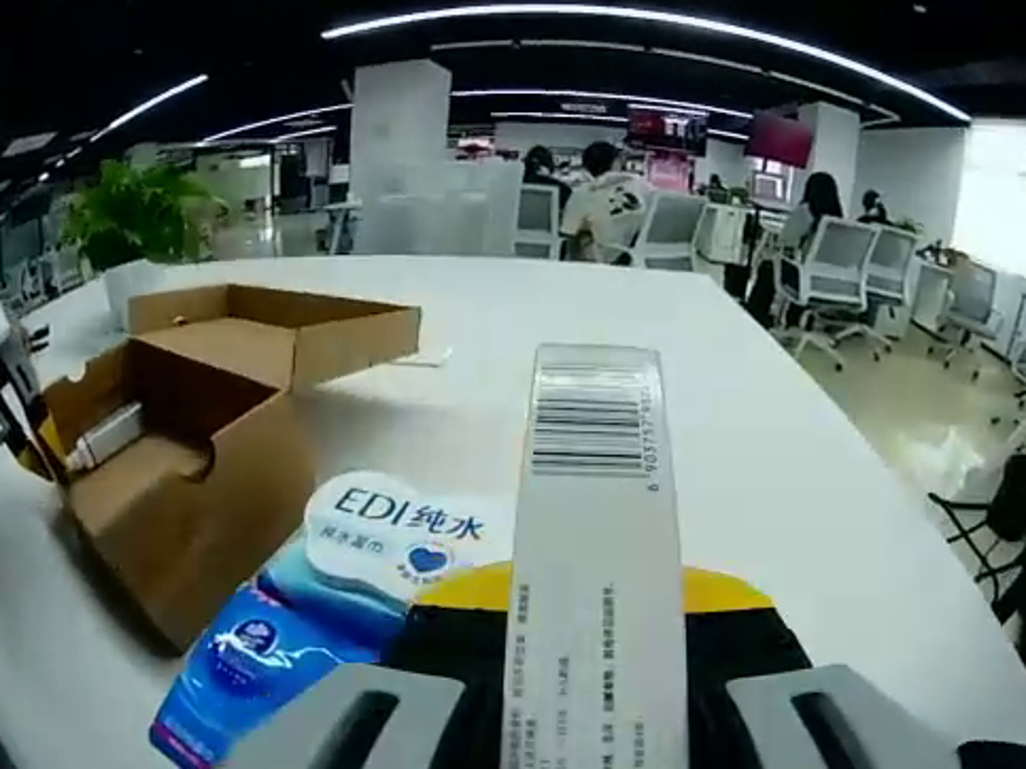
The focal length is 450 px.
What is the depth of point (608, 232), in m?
2.454
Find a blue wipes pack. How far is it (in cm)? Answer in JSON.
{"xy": [326, 602], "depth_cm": 14.4}
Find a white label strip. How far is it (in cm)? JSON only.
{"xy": [595, 674], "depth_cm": 5.6}
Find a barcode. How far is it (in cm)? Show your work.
Pixel: (591, 411)
Edges: (534, 418), (645, 421)
Span in pixels = √((645 − 534)² + (421 − 418)²) = 111 px
Actual span ≈ 2.2 cm
Depth = focal length × actual span / span in pixels = 450 × 2.2 / 111 = 8.9 cm
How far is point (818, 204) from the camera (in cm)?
233.0
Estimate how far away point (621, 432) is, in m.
0.086
